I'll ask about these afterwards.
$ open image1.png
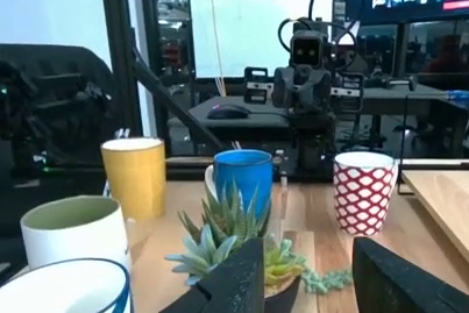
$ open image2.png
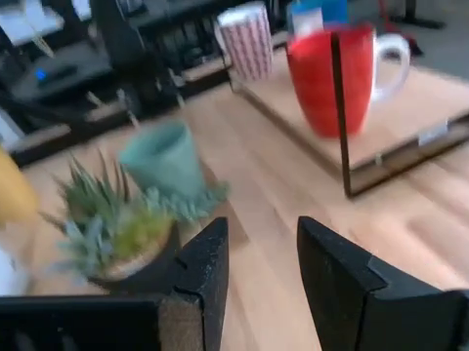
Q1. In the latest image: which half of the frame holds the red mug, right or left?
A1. right

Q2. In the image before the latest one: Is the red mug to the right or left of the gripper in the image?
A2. right

